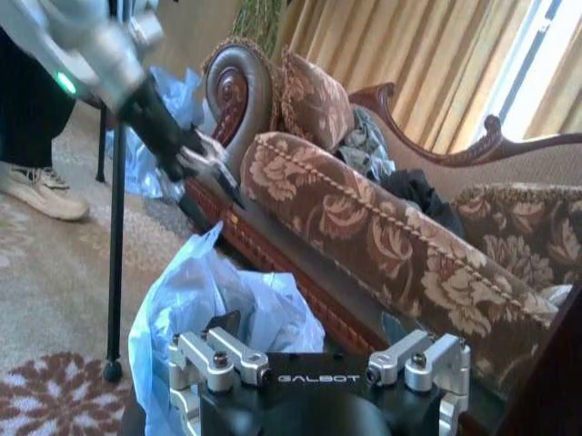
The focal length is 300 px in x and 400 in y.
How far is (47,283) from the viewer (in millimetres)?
673

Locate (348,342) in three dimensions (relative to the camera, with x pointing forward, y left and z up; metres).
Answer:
(0.934, -0.173, -0.283)

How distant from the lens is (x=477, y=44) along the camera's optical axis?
6.721 feet

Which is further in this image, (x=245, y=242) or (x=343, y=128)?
(x=343, y=128)

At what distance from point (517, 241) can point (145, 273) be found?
4.668 ft

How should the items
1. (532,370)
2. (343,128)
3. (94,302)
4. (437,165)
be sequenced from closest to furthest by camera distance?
(532,370)
(94,302)
(343,128)
(437,165)

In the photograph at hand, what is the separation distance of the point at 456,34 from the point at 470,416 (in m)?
2.042

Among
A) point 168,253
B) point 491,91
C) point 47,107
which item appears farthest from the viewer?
point 491,91

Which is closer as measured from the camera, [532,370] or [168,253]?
[532,370]

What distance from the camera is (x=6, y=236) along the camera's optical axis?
71.7 cm

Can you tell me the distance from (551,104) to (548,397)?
213.9 cm

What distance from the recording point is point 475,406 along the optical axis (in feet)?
2.659

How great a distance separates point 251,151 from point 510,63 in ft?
6.624

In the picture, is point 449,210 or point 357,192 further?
point 449,210

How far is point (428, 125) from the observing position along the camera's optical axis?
2.170 meters

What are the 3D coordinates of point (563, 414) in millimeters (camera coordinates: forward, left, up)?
(392, -358, -191)

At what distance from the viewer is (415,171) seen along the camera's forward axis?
4.348 ft

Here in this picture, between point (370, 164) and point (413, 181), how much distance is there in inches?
7.69

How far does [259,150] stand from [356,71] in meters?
1.703

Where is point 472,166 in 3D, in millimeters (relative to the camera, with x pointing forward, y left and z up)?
(1588, -964, 231)

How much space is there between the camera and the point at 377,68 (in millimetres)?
2340

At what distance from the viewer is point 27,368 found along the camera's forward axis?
51.4 centimetres

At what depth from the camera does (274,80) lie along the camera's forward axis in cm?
111.9
